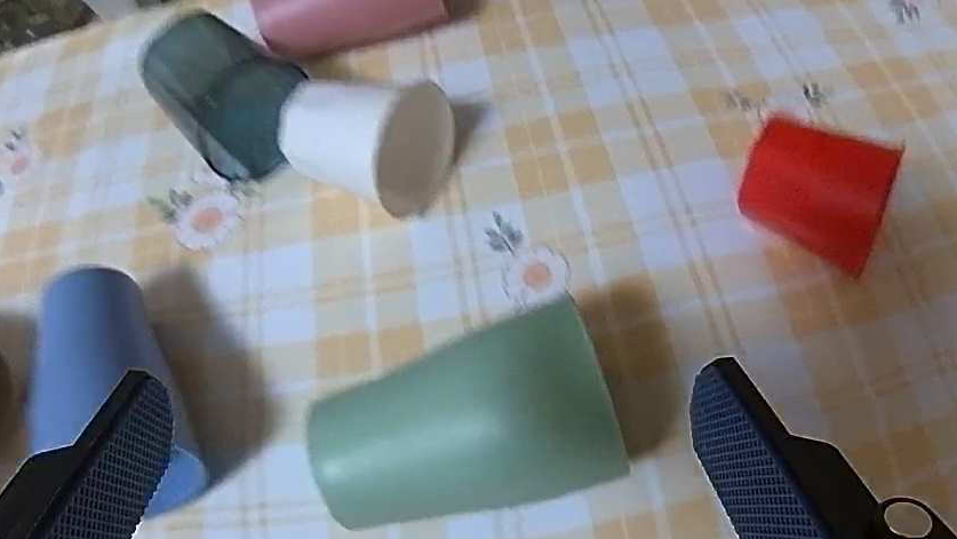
What's the physical length of the white cup near (376,142)? A rough figure will do. Tell me briefly.
Answer:
Maybe 9 centimetres.
For a 2 centimetres opening, is the white cup near (376,142) narrow enough?
Answer:
no
What's the spatial distance between the green cup near (503,415) and the blue cup near (96,333)? A rough figure will do. Tell me briefly.
Answer:
~17 centimetres
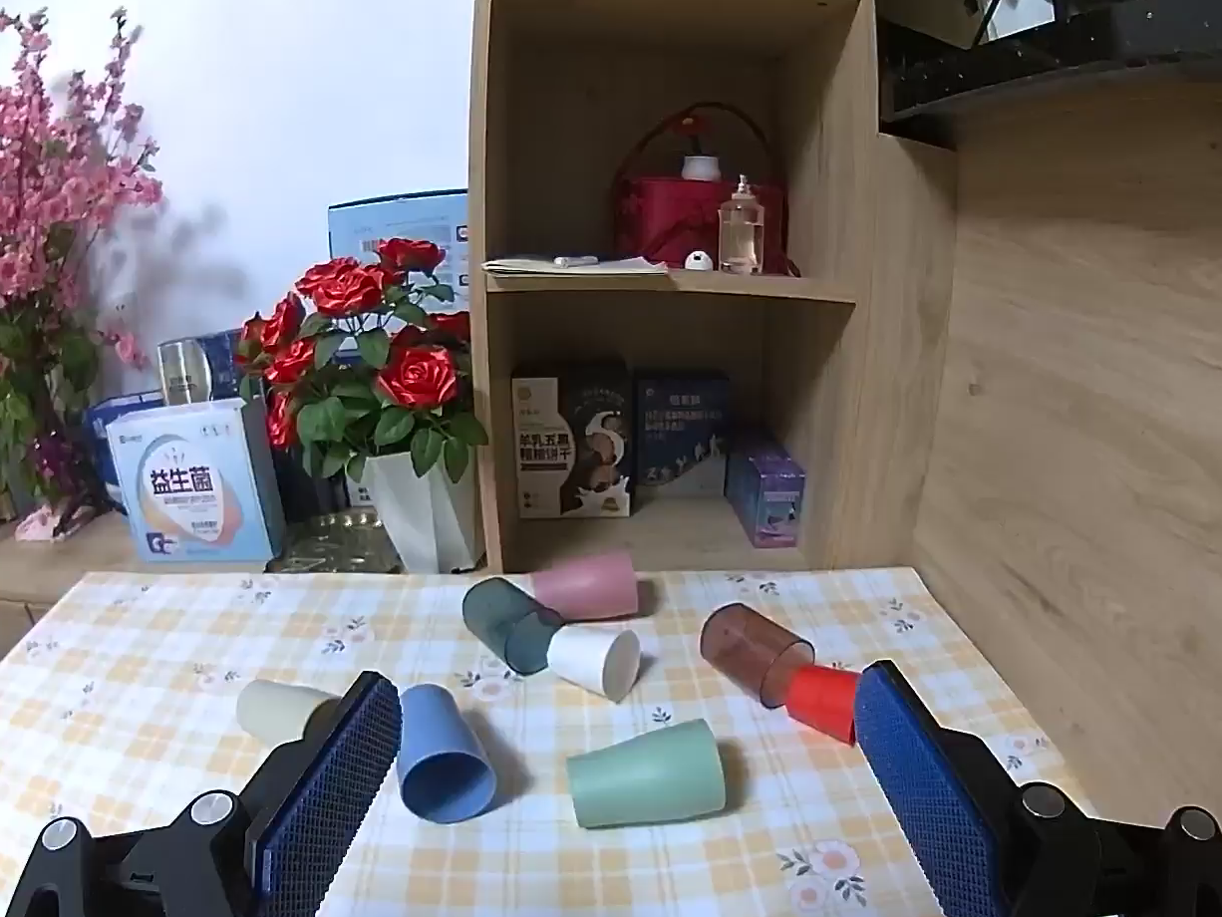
What's the spatial distance between the white cup near (601,661) and the red cup near (817,692)? A rough figure will do. Tell me briefly.
Answer:
~19 centimetres
